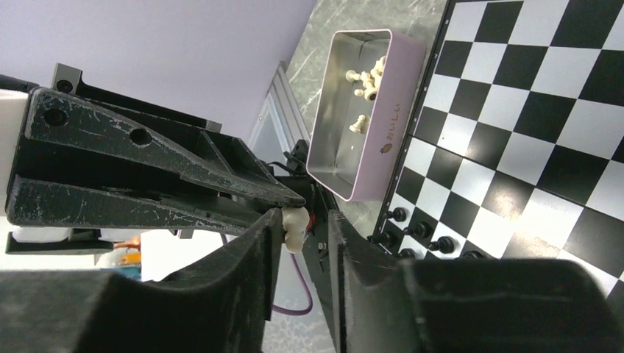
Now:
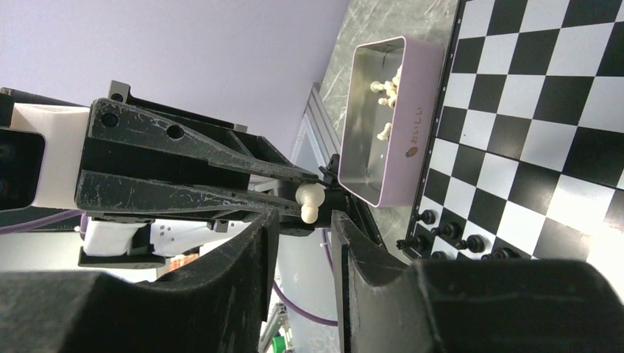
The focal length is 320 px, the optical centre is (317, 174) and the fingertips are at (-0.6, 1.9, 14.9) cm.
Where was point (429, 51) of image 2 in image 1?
[413, 48]
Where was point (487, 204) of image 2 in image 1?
[460, 208]
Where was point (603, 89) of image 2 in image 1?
[583, 112]
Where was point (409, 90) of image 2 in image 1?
[390, 86]
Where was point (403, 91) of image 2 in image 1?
[384, 86]
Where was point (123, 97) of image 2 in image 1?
[72, 85]
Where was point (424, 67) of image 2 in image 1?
[406, 64]
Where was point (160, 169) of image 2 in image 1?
[116, 173]
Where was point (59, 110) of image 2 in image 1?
out of view
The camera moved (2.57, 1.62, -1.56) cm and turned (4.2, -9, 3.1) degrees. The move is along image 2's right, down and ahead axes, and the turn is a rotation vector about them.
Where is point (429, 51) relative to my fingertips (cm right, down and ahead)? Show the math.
Match in image 1: (413, 48)
Lens distortion: small
Corrected for the turn = (413, 48) rotated by (-4.2, 9, -3.1) degrees = (461, 61)
Parallax in x = 461 - 429 = 32 px
Pixels from centre = 461 - 317 = 144 px
Depth = (focal length · move right - pixels from centre · move ahead) / parallax = (320 · 2.57 - 144 · (-1.56)) / 32 = (822.4 - (-224.64)) / 32 = 1047.04 / 32 = 32.7 cm
Right of the camera ≈ 11.5 cm
Down from the camera ≈ -12.8 cm
From the fingertips = (right, down, depth) - fingertips = (11.5, -12.8, 32.7) - (-0.6, 1.9, 14.9) = (12.1, -14.7, 17.8) cm
Between the fingers? no
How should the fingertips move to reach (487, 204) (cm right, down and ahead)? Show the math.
Match in image 1: (460, 208)
Lens distortion: small
Corrected for the turn = (460, 208) rotated by (-4.2, 9, -3.1) degrees = (530, 226)
Parallax in x = 530 - 487 = 43 px
Pixels from centre = 530 - 317 = 213 px
Depth = (focal length · move right - pixels from centre · move ahead) / parallax = (320 · 2.57 - 213 · (-1.56)) / 43 = (822.4 - (-332.28)) / 43 = 1154.68 / 43 = 26.9 cm
Right of the camera ≈ 14.4 cm
Down from the camera ≈ 2.4 cm
From the fingertips = (right, down, depth) - fingertips = (14.4, 2.4, 26.9) - (-0.6, 1.9, 14.9) = (15.0, 0.5, 12.0) cm
Between the fingers? no
